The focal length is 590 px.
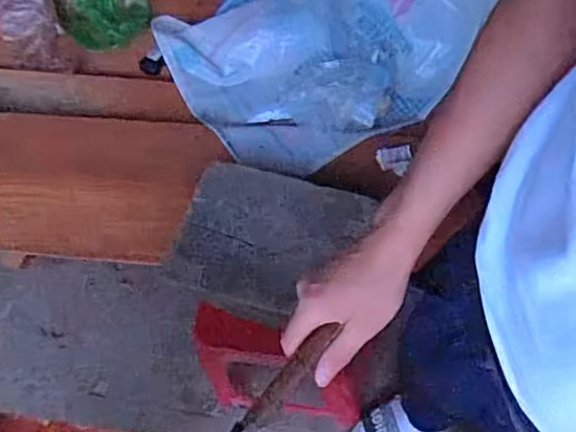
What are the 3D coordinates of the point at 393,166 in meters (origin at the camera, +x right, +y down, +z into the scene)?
(0.202, -0.093, 1.112)

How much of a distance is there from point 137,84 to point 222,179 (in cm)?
53.0

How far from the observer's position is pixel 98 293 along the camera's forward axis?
1.651m

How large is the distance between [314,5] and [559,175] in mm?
1086

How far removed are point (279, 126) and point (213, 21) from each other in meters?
0.318

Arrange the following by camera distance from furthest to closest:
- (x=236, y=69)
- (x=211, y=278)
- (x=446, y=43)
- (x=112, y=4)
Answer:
(x=112, y=4), (x=236, y=69), (x=446, y=43), (x=211, y=278)

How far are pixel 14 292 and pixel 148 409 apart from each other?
1.737 ft

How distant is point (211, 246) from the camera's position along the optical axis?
3.288ft

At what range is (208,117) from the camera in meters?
1.283

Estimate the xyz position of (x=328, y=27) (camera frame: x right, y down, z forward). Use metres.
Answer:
(0.089, -0.396, 1.269)

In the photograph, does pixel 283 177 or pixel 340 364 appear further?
pixel 283 177

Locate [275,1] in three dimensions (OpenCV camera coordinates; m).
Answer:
(-0.025, -0.488, 1.384)

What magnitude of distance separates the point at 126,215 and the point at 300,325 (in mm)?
989

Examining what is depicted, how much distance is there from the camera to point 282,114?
1.243 meters

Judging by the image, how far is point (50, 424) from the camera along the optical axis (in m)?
0.585

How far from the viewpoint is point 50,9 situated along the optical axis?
1525mm

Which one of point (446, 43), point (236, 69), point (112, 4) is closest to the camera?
point (446, 43)

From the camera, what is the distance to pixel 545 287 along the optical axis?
0.331 meters

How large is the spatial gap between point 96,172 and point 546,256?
1162 millimetres

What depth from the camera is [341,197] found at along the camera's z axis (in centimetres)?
101.4

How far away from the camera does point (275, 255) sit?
39.17 inches

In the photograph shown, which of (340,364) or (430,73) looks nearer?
(340,364)

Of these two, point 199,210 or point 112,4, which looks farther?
point 112,4
